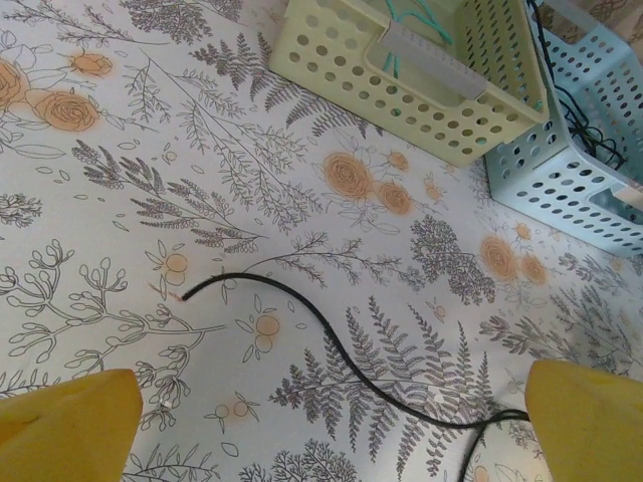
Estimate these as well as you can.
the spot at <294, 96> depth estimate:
12 inches.
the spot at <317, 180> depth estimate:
11 inches.
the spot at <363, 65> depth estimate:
11 inches.
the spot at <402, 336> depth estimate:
10 inches.
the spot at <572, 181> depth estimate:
12 inches.
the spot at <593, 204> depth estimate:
13 inches.
